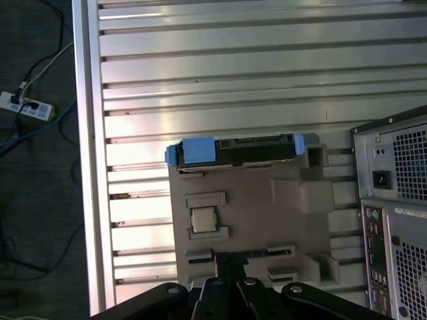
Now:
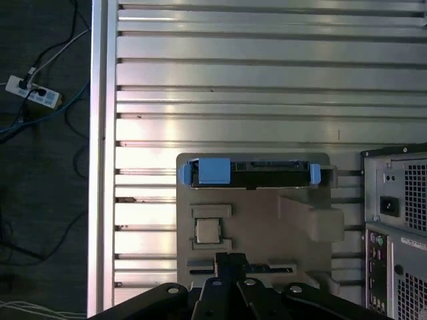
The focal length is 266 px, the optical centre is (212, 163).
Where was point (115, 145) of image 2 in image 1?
[106, 143]
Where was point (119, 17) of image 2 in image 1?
[100, 17]
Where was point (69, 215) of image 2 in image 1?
[71, 226]
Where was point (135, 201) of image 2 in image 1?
[130, 196]
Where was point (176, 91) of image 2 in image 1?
[164, 85]
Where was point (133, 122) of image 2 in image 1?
[122, 118]
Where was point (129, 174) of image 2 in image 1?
[122, 170]
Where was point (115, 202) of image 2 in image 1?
[109, 199]
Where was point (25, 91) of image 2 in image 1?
[17, 105]
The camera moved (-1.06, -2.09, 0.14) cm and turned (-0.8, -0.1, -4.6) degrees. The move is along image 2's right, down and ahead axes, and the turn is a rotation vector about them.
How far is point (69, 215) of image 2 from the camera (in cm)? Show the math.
Same point in image 1: (71, 226)
Lens distortion: small
With the camera's turn undone = (71, 226) rotated by (0.8, 0.1, 4.6) degrees = (68, 211)
Disparity in y = 211 - 215 = -4 px, too small to triangulate
Depth ≈ 118.6 cm
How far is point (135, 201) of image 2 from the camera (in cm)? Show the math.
Same point in image 1: (130, 196)
Lens distortion: small
With the camera's turn undone = (130, 196) rotated by (0.8, 0.1, 4.6) degrees = (128, 186)
Disparity in y = 186 - 201 = -15 px
Pixels from centre = 186 - 163 = 23 px
Depth = (focal length × move down - pixels from centre × move ahead) / disparity = (266 × (-2.09) - 23 × 0.14) / (-15) = (-555.94 - 3.22) / (-15) = -559.16 / (-15) = 37.3 cm
